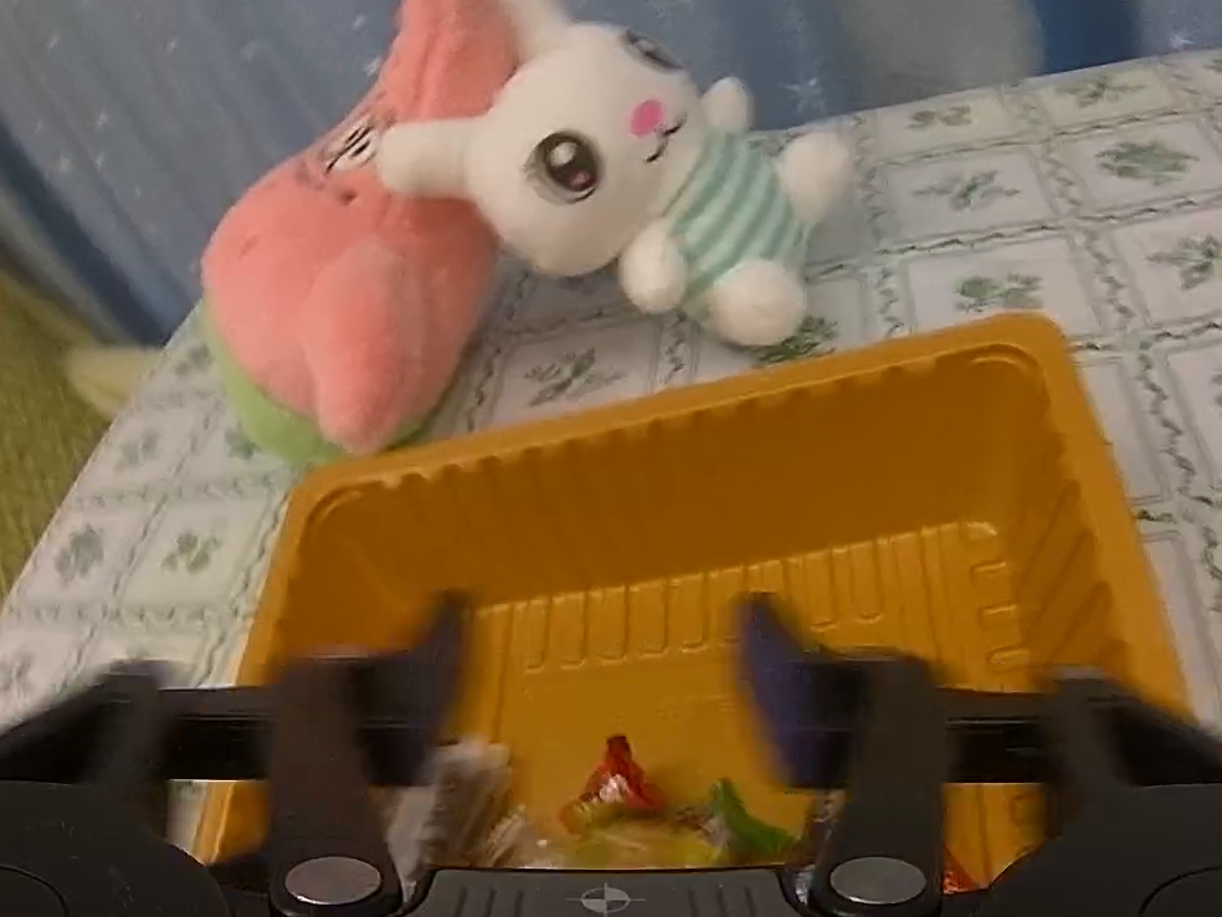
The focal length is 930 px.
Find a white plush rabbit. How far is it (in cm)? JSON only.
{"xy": [595, 160], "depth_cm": 36.5}
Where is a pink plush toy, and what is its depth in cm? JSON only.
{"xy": [347, 296], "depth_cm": 36.8}
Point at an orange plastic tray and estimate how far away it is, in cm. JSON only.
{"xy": [927, 492], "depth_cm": 29.1}
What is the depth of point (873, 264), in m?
0.421
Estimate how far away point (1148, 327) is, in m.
0.331
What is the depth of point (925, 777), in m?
0.070
